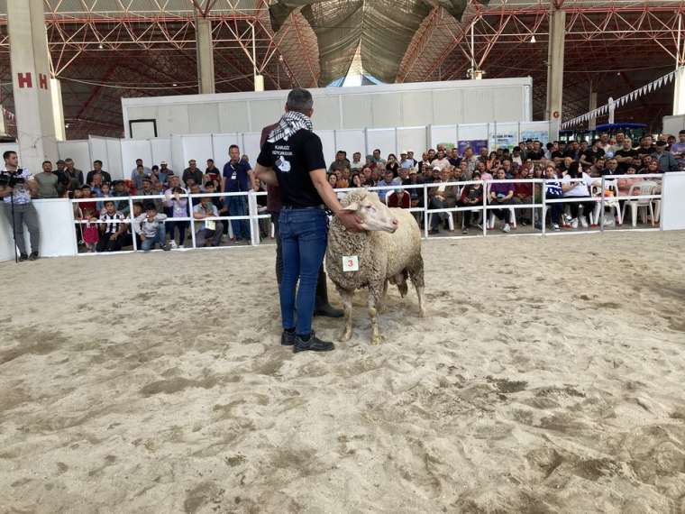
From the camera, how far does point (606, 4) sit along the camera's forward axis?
21.1 meters

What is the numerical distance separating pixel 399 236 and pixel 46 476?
3.03 m

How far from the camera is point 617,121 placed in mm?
40219

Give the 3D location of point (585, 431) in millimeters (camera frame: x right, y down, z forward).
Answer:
(1237, 888, 2619)

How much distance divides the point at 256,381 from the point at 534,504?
184cm

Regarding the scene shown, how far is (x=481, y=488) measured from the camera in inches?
86.7

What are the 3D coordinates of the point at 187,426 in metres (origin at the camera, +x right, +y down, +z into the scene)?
(-0.84, 0.92, 2.79)

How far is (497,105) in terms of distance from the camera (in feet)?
50.6

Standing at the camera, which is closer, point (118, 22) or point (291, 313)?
point (291, 313)

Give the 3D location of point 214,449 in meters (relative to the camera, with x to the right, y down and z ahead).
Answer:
(-0.63, 0.96, 2.55)

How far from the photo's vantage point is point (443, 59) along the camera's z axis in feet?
95.8

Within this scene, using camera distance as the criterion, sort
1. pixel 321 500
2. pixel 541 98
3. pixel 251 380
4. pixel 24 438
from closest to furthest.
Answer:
1. pixel 321 500
2. pixel 24 438
3. pixel 251 380
4. pixel 541 98

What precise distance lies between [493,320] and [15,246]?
815 centimetres

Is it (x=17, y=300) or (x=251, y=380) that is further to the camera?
(x=17, y=300)

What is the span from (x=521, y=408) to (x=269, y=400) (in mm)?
1454

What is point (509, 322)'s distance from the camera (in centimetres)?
438

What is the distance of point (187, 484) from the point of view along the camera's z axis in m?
2.28

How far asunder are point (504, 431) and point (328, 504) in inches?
40.6

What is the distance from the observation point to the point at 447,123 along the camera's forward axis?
1538 cm

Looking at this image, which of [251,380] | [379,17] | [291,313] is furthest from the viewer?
[379,17]

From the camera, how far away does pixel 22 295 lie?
6043mm

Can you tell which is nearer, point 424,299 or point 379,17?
point 424,299

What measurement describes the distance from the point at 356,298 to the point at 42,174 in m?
7.37
